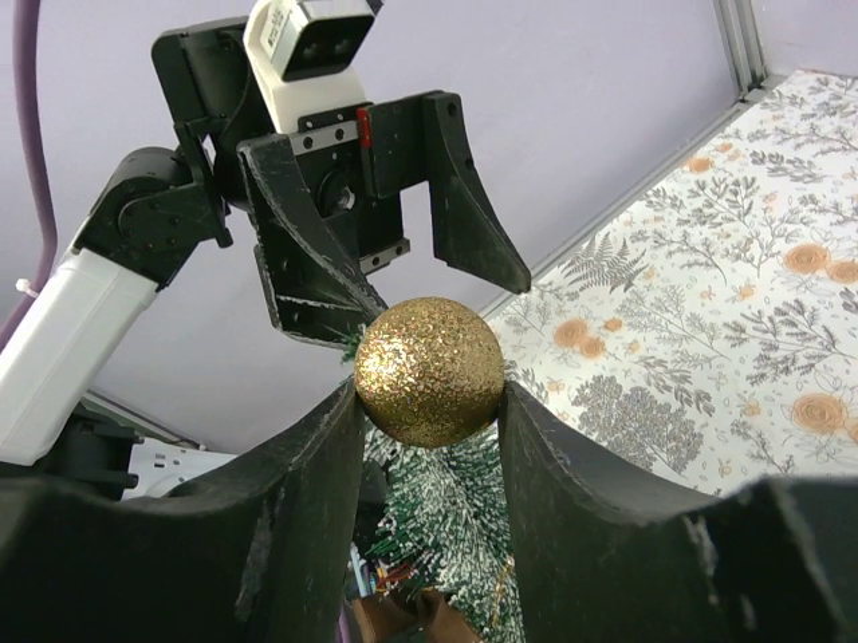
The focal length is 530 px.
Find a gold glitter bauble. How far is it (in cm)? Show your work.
Pixel: (426, 361)
Opposite edges: (355, 372), (503, 372)
Size in the image = 503 − 355 = 148 px
Real size ≈ 3.5 cm
Depth = focal length × real size / size in the image = 530 × 3.5 / 148 = 12.5 cm
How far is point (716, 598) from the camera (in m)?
0.04
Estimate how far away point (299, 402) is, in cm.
86.7
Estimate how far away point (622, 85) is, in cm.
73.9
